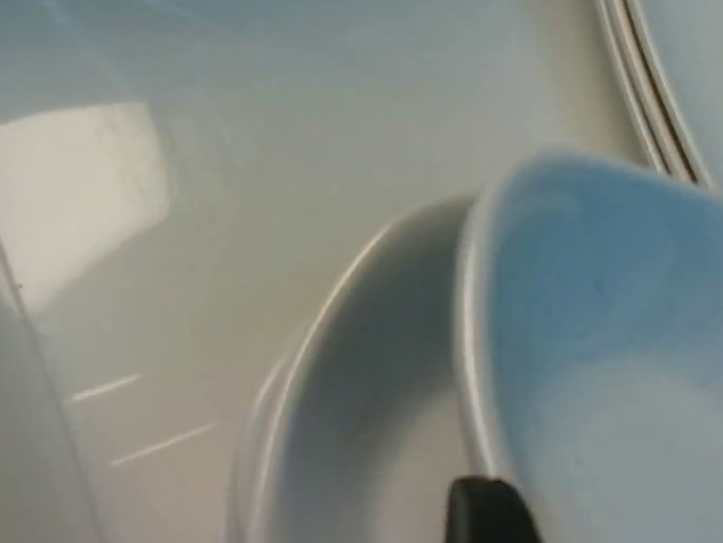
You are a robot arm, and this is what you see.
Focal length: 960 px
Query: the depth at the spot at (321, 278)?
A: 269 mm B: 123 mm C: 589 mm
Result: A
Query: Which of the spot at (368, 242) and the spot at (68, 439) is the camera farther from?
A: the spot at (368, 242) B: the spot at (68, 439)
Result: A
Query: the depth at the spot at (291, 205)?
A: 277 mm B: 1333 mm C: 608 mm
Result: A
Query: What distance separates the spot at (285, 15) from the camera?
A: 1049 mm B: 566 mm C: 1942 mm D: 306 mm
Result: D
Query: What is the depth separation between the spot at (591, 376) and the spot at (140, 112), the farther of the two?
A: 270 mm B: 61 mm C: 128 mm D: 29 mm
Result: B
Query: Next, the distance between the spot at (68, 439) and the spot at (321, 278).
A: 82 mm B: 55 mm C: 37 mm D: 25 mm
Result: A
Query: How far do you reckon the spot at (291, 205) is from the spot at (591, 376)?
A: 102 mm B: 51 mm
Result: A
